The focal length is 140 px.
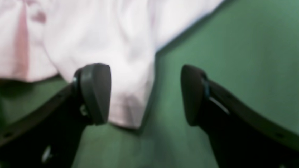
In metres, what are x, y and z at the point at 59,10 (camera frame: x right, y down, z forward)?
(-0.112, -0.091, 0.177)

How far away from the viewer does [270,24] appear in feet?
0.482

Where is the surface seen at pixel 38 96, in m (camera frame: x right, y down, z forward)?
(-0.135, 0.015, 0.171)

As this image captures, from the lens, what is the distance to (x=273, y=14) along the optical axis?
0.483 ft

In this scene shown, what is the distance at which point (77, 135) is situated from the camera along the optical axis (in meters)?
0.080

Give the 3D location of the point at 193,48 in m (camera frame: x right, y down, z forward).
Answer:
(0.047, -0.038, 0.156)

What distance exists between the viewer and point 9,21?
0.179 m

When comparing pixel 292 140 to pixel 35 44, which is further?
pixel 35 44

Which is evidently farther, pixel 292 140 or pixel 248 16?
pixel 248 16

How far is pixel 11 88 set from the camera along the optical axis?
0.177 meters

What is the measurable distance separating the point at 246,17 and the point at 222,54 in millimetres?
45

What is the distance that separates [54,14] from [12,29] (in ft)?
0.189

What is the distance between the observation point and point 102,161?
0.154 metres

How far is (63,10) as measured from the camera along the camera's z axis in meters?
0.177

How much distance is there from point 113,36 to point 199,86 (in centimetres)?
12.1

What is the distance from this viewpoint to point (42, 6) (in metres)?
0.179

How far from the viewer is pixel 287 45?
142 millimetres

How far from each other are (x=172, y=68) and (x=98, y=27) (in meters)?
0.098

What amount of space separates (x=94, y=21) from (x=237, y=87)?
17.3 cm

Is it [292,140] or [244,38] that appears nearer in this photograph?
[292,140]

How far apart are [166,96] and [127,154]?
2.93 inches
